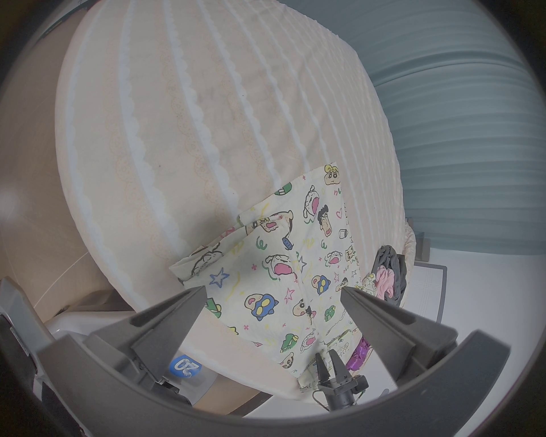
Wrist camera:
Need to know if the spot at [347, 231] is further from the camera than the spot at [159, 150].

yes

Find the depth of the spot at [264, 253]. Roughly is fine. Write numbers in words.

nineteen centimetres

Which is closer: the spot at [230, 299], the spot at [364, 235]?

the spot at [230, 299]

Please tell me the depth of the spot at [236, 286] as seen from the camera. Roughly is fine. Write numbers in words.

sixteen centimetres

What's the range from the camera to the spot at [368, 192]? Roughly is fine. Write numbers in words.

forty-three centimetres

